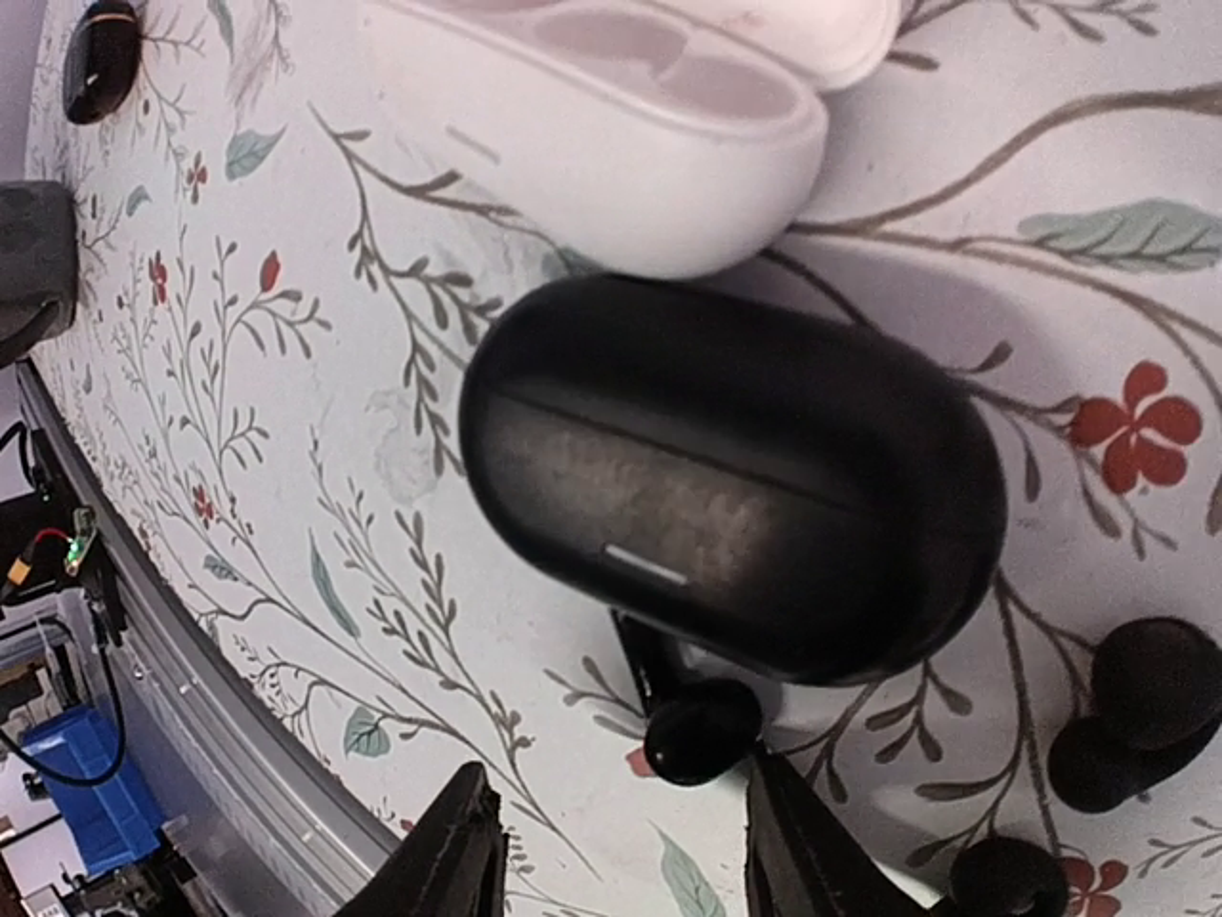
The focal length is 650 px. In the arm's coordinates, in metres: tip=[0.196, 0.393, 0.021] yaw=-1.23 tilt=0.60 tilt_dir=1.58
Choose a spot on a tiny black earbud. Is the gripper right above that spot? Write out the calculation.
Tiny black earbud: at (699, 728)
Where the gripper would land: (661, 744)
Gap right in the picture ≈ 0.011 m
Gap up in the picture ≈ 0.012 m
Picture right, in the arm's axes = (cos(yaw), sin(yaw)) = (cos(-1.23), sin(-1.23)) = (0.334, -0.942)
Picture up, in the arm's axes = (-sin(yaw), cos(yaw)) = (0.942, 0.334)
Move = gap right · picture right + gap up · picture up = 0.011 · (0.334, -0.942) + 0.012 · (0.942, 0.334) = (0.015, -0.006) m
Target = tip + move = (0.196, 0.393) + (0.015, -0.006) = (0.211, 0.387) m
Length of the move = √(0.015² + (-0.006)²) = 0.016 m
Lined up (within 0.02 m)? 0.016 < 0.02, so yes
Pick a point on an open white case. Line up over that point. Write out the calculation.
Open white case: at (629, 115)
Where the gripper would land: (661, 744)
Gap right in the picture ≈ 0.012 m (measured in the arm's xy plane; from this camera angle, the point appears left of the landing spot)
Gap up in the picture ≈ 0.090 m
Picture right, in the arm's axes = (cos(yaw), sin(yaw)) = (cos(-1.23), sin(-1.23)) = (0.334, -0.942)
Picture up, in the arm's axes = (-sin(yaw), cos(yaw)) = (0.942, 0.334)
Move = gap right · picture right + gap up · picture up = 0.012 · (0.334, -0.942) + 0.090 · (0.942, 0.334) = (0.089, 0.019) m
Target = tip + move = (0.196, 0.393) + (0.089, 0.019) = (0.285, 0.412) m
Length of the move = √(0.089² + 0.019²) = 0.091 m
Lined up before moving (within 0.02 m)? 0.091 ≥ 0.02, so no
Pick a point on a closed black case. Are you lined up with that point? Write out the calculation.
Closed black case: at (736, 476)
Where the gripper would land: (661, 744)
Gap right in the picture ≈ 0.021 m
Gap up in the picture ≈ 0.056 m
Picture right, in the arm's axes = (cos(yaw), sin(yaw)) = (cos(-1.23), sin(-1.23)) = (0.334, -0.942)
Picture up, in the arm's axes = (-sin(yaw), cos(yaw)) = (0.942, 0.334)
Move = gap right · picture right + gap up · picture up = 0.021 · (0.334, -0.942) + 0.056 · (0.942, 0.334) = (0.060, -0.001) m
Target = tip + move = (0.196, 0.393) + (0.060, -0.001) = (0.256, 0.392) m
Length of the move = √(0.060² + (-0.001)²) = 0.060 m
Lined up (within 0.02 m)? 0.060 ≥ 0.02, so no
